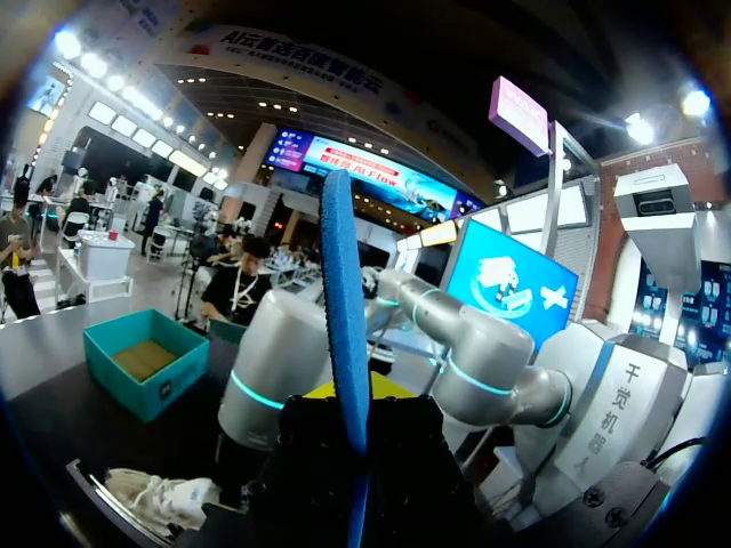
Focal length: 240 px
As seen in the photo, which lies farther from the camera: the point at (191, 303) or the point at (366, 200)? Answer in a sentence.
In this photo, of the point at (191, 303) and the point at (366, 200), the more distant one is the point at (366, 200).

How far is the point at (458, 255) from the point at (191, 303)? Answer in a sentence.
A string stretched from the point at (458, 255) to the point at (191, 303) would measure 3.34 metres.

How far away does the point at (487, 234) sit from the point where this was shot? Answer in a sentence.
Relative to the camera, the point at (487, 234) sits at a depth of 1.41 metres.

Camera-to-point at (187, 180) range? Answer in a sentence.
The z-distance from the camera to the point at (187, 180) is 4.93 metres.

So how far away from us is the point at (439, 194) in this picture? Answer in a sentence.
Looking through the camera, the point at (439, 194) is about 6.12 metres away.

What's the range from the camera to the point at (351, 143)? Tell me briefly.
The point at (351, 143) sits 5.98 metres from the camera.

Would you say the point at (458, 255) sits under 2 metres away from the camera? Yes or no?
Yes

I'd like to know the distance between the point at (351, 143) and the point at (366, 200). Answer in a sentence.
The Euclidean distance from the point at (351, 143) to the point at (366, 200) measures 1.73 metres.

